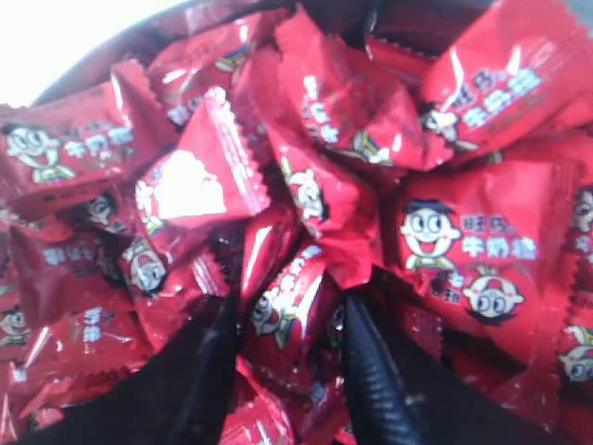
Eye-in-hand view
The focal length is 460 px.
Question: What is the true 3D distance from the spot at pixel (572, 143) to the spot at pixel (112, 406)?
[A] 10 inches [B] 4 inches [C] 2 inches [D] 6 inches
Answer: B

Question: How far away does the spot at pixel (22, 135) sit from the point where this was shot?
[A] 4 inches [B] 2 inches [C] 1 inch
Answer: A

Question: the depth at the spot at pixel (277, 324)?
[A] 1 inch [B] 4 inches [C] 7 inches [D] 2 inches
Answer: B

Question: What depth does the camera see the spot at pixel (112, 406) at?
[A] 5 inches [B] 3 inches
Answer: B

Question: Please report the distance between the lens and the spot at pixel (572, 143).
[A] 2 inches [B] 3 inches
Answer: B

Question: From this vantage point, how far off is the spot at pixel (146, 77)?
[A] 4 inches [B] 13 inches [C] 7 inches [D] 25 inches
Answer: A

